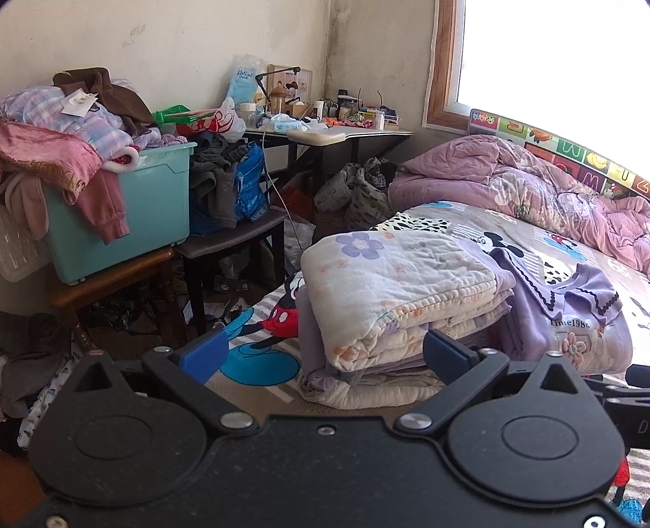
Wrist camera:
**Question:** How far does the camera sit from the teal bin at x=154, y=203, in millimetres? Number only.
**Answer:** 720

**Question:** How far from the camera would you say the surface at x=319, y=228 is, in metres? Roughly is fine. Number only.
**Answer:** 1.68

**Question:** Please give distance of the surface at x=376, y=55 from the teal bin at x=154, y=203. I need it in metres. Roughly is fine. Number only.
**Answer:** 1.60

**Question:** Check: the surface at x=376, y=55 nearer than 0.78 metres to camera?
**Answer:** no

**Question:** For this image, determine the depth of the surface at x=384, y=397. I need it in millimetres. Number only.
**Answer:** 342

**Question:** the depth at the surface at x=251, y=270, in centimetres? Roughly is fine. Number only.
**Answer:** 142

